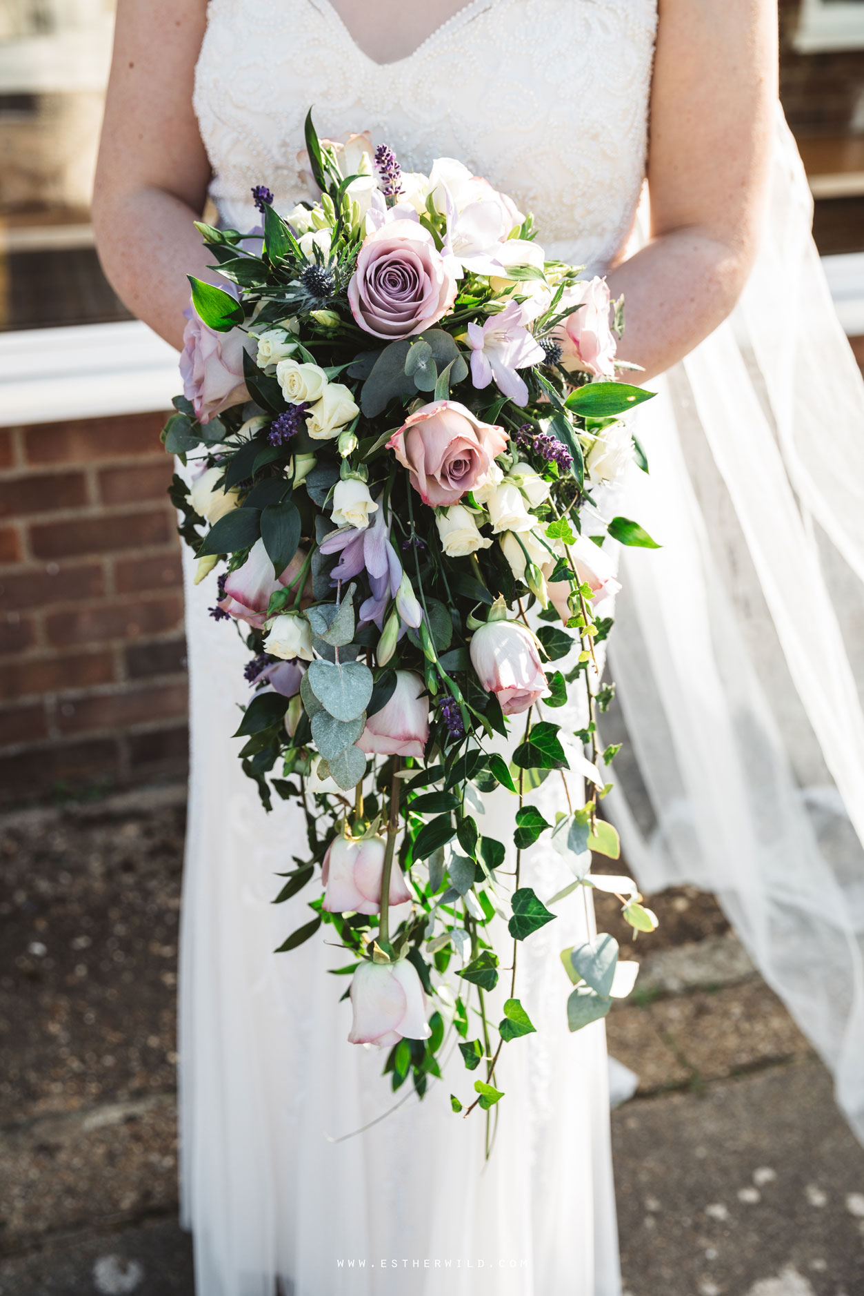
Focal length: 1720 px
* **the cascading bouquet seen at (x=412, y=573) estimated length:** 56.2 centimetres
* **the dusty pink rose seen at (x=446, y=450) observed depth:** 91.2 centimetres
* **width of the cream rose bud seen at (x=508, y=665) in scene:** 3.7 centimetres
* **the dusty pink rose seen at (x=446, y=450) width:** 5.8 centimetres
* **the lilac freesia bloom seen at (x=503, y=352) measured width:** 4.8 centimetres
